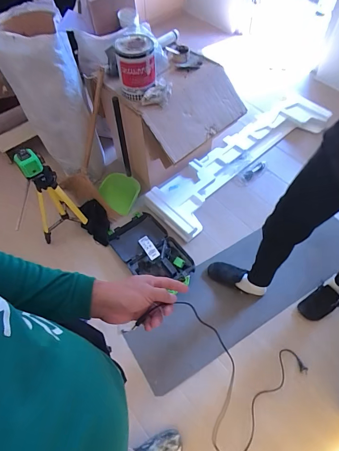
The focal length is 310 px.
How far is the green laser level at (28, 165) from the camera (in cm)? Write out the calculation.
Edge pixels: (19, 149), (37, 175)
Real size ~ 12.6 cm
Apparent size = sqrt((37 - 19)**2 + (175 - 149)**2) = 32 px
Distance = focal length * real size / apparent size = 310 * 12.6 / 32 = 122.1 cm
